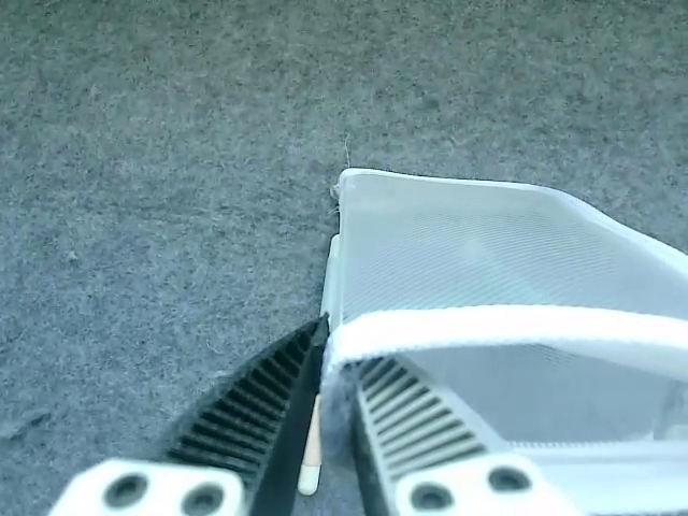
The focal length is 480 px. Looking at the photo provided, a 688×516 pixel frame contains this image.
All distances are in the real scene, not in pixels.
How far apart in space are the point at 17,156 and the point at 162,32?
0.123m

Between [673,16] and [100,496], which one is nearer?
[100,496]

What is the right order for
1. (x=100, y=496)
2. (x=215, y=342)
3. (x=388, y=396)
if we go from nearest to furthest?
(x=100, y=496), (x=388, y=396), (x=215, y=342)

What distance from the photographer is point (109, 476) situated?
0.074 meters

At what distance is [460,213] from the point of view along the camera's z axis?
0.276 metres

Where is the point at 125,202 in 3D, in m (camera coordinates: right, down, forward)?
(-0.135, -0.034, 0.301)

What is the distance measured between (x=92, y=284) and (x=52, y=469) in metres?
0.104

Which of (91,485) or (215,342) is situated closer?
(91,485)

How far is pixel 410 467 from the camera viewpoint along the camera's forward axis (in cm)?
8.2

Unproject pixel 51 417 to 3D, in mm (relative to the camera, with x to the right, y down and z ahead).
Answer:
(-165, 91, 275)

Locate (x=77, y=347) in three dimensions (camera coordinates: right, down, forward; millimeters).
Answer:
(-154, 52, 283)

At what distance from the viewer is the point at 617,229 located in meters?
0.284

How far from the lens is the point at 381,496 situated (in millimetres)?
78

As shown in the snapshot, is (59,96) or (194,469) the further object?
(59,96)

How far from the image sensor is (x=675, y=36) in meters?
0.312

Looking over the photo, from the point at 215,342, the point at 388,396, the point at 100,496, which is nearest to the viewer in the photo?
the point at 100,496

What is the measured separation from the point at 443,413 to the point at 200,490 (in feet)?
0.148

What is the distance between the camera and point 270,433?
9.0cm

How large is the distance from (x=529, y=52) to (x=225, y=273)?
237 millimetres

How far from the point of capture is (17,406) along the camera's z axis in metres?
0.277

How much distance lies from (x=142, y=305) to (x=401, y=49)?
227 mm

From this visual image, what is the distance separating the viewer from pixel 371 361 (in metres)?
0.111

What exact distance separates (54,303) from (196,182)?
0.110 metres
